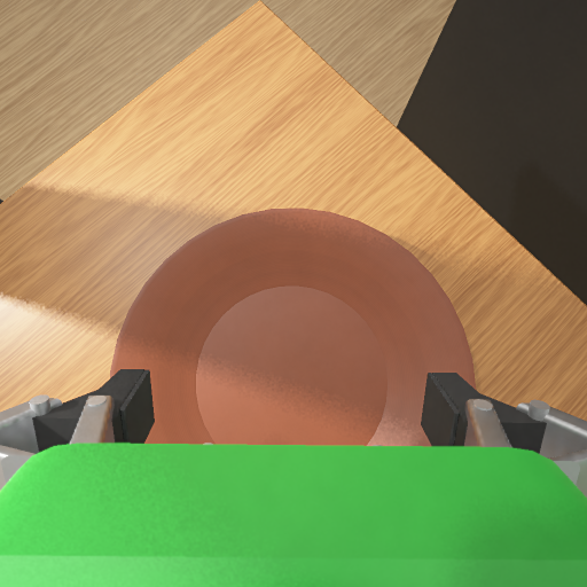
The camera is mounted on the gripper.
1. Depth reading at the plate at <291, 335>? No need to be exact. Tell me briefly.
Its depth is about 232 millimetres.
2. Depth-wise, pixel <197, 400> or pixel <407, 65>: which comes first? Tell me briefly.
Pixel <197, 400>, I think.
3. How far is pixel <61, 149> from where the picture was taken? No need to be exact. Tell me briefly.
Somewhere near 1201 millimetres.
